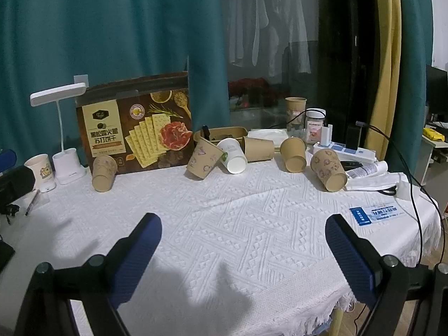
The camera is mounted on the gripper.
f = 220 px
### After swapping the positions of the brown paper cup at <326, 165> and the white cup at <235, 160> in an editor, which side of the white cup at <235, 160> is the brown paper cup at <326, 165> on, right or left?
Left.

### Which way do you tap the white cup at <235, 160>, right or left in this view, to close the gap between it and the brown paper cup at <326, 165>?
Right.

